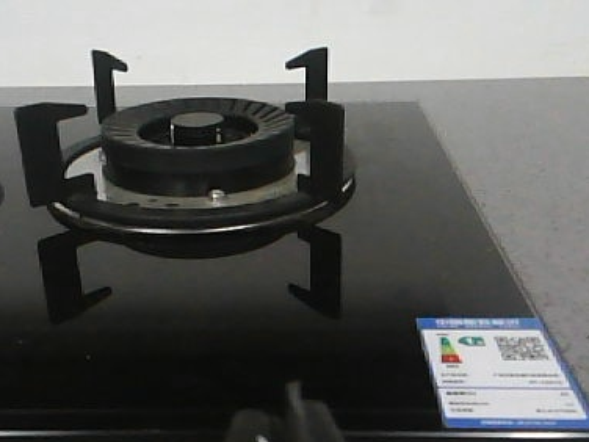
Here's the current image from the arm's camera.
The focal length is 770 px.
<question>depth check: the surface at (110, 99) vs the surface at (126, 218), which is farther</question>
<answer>I think the surface at (110, 99).</answer>
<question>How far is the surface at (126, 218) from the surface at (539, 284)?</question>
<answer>194 mm or so.</answer>
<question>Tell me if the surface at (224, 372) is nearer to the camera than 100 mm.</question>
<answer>no</answer>
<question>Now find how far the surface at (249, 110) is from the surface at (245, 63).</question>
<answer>roughly 253 mm</answer>
